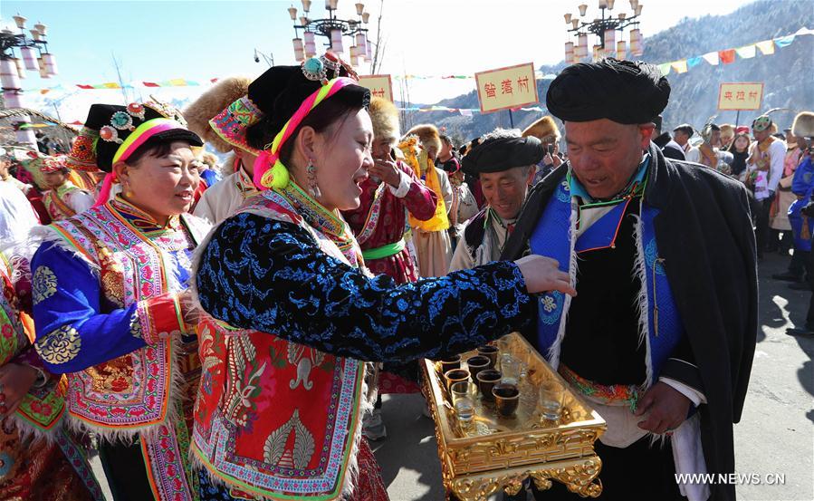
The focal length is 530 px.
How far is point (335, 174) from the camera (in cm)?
102.7
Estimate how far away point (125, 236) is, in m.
1.449
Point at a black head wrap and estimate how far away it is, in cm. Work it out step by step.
Position in the image: (291, 96)
Opposite edges: (248, 128), (357, 77)
Size in the image = √((357 − 248)² + (128 − 77)²) = 120 px
Real size ≈ 23.8 cm
Distance = focal length × real size ÷ size in the image = 530 × 23.8 ÷ 120 = 105.1 cm
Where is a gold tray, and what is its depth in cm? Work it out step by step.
Position in the image: (514, 436)
Opposite edges: (433, 418), (598, 456)
Size in the image = √((598 − 433)² + (456 − 418)²) = 169 px
Real size ≈ 33.7 cm
Distance = focal length × real size ÷ size in the image = 530 × 33.7 ÷ 169 = 105.7 cm
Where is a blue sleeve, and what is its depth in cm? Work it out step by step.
Position in the image: (349, 298)
Opposite edges: (196, 274), (522, 325)
Size in the image = √((522 − 196)² + (325 − 274)²) = 330 px
Real size ≈ 52.8 cm
Distance = focal length × real size ÷ size in the image = 530 × 52.8 ÷ 330 = 84.8 cm
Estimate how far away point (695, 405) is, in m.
1.345
